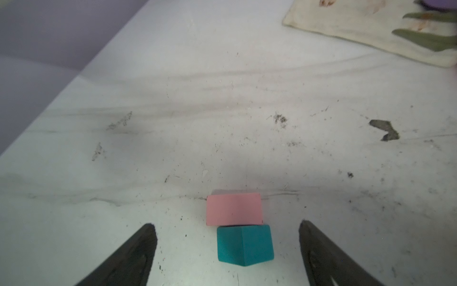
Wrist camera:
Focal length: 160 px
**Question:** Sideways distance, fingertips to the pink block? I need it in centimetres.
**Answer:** right by 1.1

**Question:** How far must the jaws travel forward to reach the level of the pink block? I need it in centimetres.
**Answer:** 6.0

